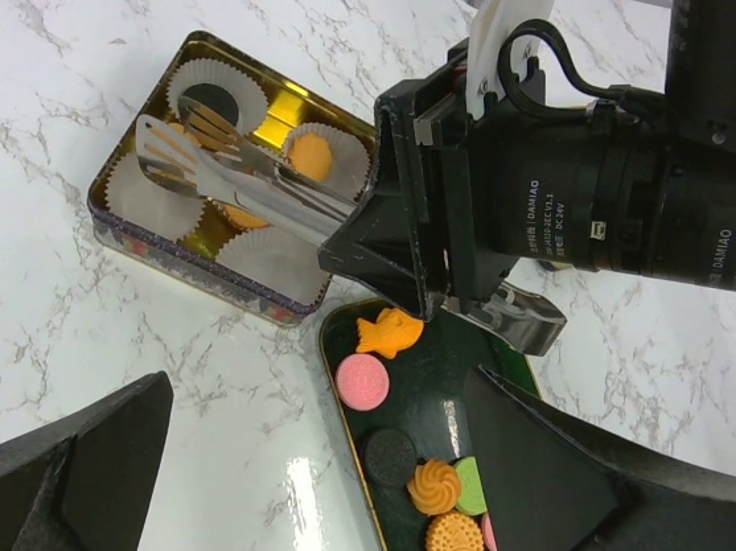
The picture puts the pink cookie at pixel (361, 375) at a depth of 40.5 cm.
The width across the round orange cookie at pixel (435, 489) works out to 4.0 cm.
In camera coordinates, the round orange cookie at pixel (435, 489) has a depth of 39.0 cm.
In the real scene, the pink cookie at pixel (361, 375) and the round orange cookie at pixel (435, 489) are separated by 10.2 cm, point to point.
